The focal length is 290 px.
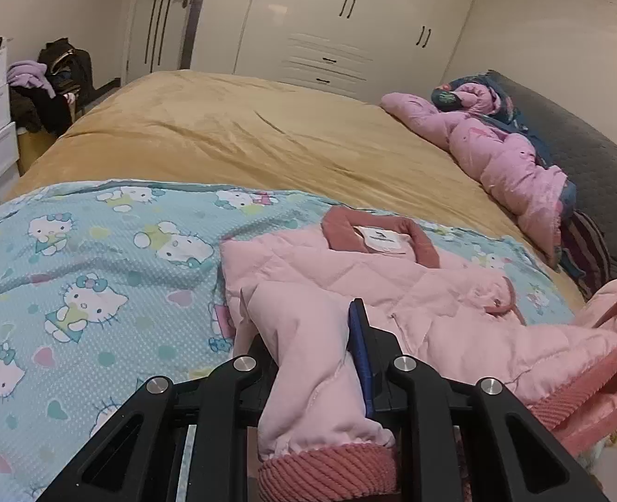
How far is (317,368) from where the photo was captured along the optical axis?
0.262 feet

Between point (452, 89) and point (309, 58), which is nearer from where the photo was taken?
point (452, 89)

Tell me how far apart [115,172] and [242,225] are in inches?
12.31

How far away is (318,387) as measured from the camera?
7.6cm

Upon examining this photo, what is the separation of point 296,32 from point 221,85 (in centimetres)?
134.0

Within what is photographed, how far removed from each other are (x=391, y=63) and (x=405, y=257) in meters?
2.506

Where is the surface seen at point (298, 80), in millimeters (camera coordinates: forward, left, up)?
(2209, 100, 1500)

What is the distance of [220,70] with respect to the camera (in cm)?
201.2

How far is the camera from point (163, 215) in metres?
0.440

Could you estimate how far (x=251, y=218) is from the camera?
0.496 metres

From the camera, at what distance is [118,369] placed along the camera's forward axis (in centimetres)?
25.0

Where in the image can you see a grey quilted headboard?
[610, 168]

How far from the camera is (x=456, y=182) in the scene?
97.9 centimetres

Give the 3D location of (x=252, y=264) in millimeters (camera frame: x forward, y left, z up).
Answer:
(348, 69, -17)

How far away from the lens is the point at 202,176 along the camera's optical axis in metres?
0.552

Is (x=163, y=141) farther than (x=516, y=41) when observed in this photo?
No

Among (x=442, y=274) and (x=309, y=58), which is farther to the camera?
(x=309, y=58)

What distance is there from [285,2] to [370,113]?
1414 millimetres
